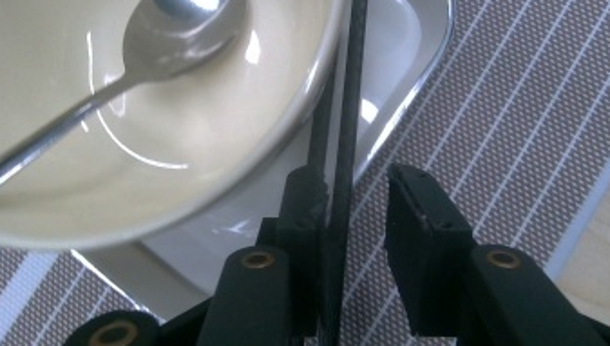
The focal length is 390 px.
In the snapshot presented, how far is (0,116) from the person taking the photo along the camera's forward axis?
0.395 ft

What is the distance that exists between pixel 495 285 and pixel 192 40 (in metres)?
0.12

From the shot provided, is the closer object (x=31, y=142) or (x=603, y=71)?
(x=31, y=142)

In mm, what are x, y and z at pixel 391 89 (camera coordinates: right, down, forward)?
(33, -31, 146)

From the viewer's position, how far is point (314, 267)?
0.249 feet

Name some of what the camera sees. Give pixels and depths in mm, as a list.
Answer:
- white square dish (399,33): 147 mm
- cream bowl (28,76): 130 mm
- metal spoon (181,13): 132 mm

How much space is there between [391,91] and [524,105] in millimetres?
48

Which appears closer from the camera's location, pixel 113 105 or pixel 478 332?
pixel 478 332

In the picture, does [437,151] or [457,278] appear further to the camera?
[437,151]

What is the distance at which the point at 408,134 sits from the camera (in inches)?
5.70

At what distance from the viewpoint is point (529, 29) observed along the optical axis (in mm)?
143

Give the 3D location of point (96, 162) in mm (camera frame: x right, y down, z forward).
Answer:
(-68, -4, 132)

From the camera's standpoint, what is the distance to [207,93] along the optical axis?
141 millimetres

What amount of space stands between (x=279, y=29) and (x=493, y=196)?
0.10 m

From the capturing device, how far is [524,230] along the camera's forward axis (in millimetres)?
136

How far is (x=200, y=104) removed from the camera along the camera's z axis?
0.14 metres

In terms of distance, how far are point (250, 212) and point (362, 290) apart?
50 millimetres

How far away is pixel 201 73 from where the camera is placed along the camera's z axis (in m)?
0.14
